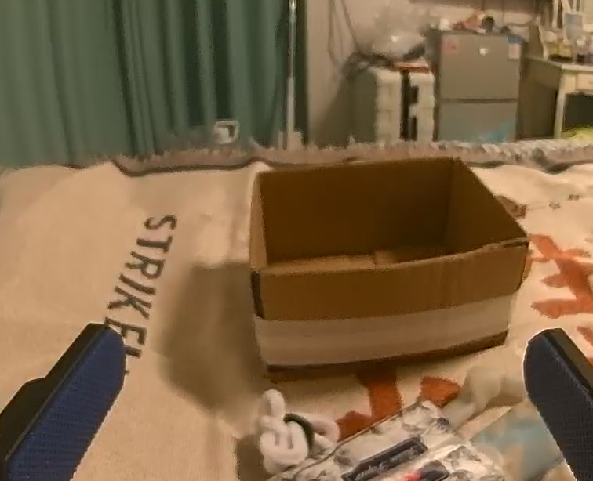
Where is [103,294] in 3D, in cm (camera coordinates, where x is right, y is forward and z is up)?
(-19.3, 45.9, -5.7)

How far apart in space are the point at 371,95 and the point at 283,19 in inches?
24.91

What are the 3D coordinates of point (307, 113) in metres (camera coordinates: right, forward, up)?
(0.049, 2.298, 0.613)

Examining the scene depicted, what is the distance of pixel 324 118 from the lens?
7.572ft

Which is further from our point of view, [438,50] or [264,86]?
[264,86]

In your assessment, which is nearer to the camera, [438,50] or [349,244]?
[349,244]

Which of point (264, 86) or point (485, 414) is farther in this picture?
point (264, 86)

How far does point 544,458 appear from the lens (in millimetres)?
248

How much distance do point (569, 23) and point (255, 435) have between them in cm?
248.5

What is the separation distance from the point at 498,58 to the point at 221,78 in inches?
51.34

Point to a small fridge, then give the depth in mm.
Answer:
(478, 87), 1887 mm

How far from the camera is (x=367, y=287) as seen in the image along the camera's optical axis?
0.339 m

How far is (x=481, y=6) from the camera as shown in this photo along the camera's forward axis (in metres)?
2.048

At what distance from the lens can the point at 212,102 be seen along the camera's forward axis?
2294 mm

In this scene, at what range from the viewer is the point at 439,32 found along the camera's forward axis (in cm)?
180.8

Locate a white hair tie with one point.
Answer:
(282, 432)

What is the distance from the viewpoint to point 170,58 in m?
2.172

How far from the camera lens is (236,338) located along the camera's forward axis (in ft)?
1.418

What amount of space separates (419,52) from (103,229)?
170.0 centimetres
